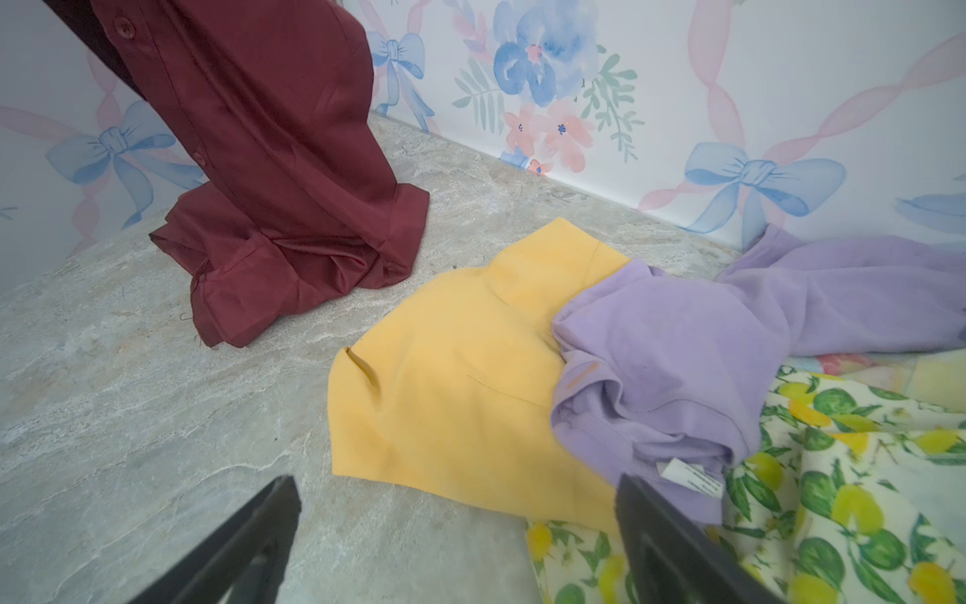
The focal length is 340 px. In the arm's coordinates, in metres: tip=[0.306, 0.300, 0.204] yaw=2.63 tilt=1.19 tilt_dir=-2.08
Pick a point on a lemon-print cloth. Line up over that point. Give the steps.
Lemon-print cloth: at (836, 496)
Where the gripper would land: (456, 567)
Gap right in the picture ≈ 0.204 m
Gap up in the picture ≈ 0.018 m
Picture right, in the arm's axes = (cos(yaw), sin(yaw)) = (cos(2.63), sin(2.63)) = (-0.872, 0.490)
Picture up, in the arm's axes = (-sin(yaw), cos(yaw)) = (-0.490, -0.872)
Move = gap right × picture right + gap up × picture up = 0.204 × (-0.872, 0.490) + 0.018 × (-0.490, -0.872) = (-0.187, 0.084) m
Goal = tip + move = (0.306, 0.300) + (-0.187, 0.084) = (0.119, 0.384) m
Length of the move = √((-0.187)² + 0.084²) = 0.205 m
Already lined up (within 0.02 m)? 0.205 ≥ 0.02, so no
